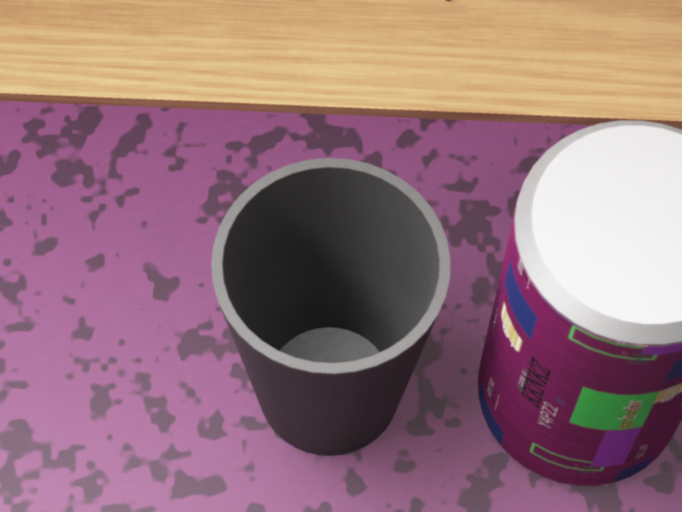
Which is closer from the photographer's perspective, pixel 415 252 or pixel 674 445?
pixel 415 252

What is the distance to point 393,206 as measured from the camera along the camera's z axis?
1.558 ft

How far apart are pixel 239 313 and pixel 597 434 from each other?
109 millimetres

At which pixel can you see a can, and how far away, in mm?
[590,308], 421 mm

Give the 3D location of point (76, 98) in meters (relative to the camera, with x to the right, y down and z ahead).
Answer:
(-0.093, -0.055, 0.584)

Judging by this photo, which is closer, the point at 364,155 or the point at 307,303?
the point at 307,303

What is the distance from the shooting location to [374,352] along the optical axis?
0.542 metres

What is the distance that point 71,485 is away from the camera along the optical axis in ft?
1.724

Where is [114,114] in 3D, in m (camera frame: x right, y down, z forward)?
(-0.080, -0.050, 0.586)

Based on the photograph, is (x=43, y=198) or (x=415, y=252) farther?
(x=43, y=198)

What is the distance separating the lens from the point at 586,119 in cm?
58.3

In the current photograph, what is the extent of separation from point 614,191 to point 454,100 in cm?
15.6

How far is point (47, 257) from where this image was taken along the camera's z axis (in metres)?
0.561

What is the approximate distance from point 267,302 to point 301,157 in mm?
82

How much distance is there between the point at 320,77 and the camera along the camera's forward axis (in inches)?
23.11

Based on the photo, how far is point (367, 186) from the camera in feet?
1.555

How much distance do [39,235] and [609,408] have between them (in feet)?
0.691

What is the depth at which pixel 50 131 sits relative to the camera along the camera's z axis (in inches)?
22.92
